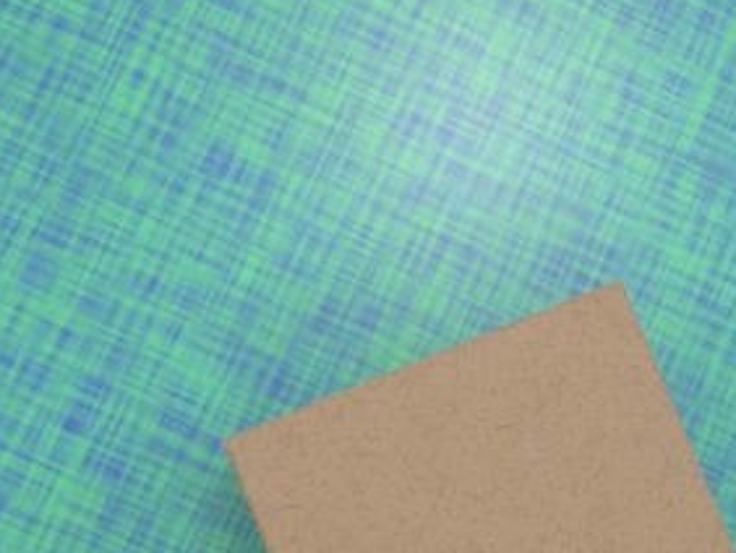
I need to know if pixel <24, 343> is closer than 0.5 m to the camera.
Yep
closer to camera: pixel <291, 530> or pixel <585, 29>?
pixel <291, 530>
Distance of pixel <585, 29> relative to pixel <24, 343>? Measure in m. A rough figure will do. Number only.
0.13
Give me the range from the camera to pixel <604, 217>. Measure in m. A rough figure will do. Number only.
0.24
